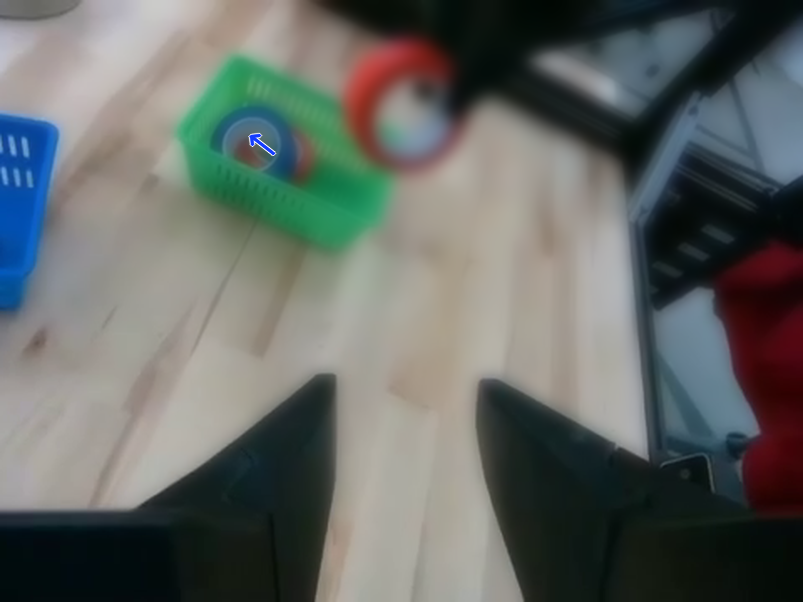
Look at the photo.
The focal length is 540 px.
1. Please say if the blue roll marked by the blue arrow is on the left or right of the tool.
left
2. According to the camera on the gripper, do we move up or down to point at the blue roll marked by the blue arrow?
up
